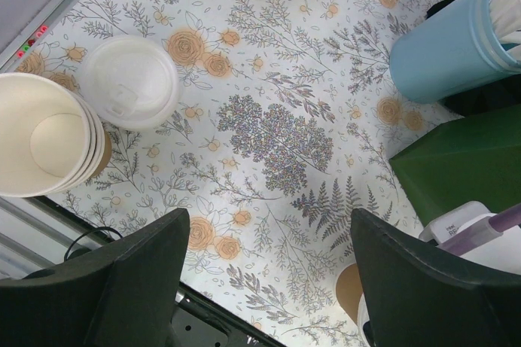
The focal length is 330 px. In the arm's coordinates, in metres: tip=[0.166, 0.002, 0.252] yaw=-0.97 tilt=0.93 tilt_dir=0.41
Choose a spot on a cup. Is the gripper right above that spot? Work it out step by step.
Cup: pixel (22, 129)
Spot straight below the gripper: (222, 192)
Gap right in the image ≈ -0.179 m
Gap up in the image ≈ 0.059 m
Image right, in the arm's axes = (cos(yaw), sin(yaw)) = (cos(-0.97), sin(-0.97)) = (0.565, -0.825)
Image up, in the arm's axes = (-sin(yaw), cos(yaw)) = (0.825, 0.565)
Move = gap right * image right + gap up * image up = -0.179 * (0.565, -0.825) + 0.059 * (0.825, 0.565) = (-0.052, 0.181) m
Target = tip + move = (0.166, 0.002) + (-0.052, 0.181) = (0.114, 0.183) m
Distance to move = sqrt((-0.052)^2 + 0.181^2) = 0.188 m
Lined up (within 0.02 m)? 0.188 >= 0.02, so no
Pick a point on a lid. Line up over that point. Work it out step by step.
Lid: pixel (129, 78)
Spot straight below the gripper: (222, 192)
Gap right in the image ≈ -0.099 m
Gap up in the image ≈ 0.117 m
Image right, in the arm's axes = (cos(yaw), sin(yaw)) = (cos(-0.97), sin(-0.97)) = (0.565, -0.825)
Image up, in the arm's axes = (-sin(yaw), cos(yaw)) = (0.825, 0.565)
Move = gap right * image right + gap up * image up = -0.099 * (0.565, -0.825) + 0.117 * (0.825, 0.565) = (0.041, 0.148) m
Target = tip + move = (0.166, 0.002) + (0.041, 0.148) = (0.207, 0.150) m
Distance to move = sqrt(0.041^2 + 0.148^2) = 0.154 m
Lined up before the move (within 0.02 m)? 0.154 >= 0.02, so no
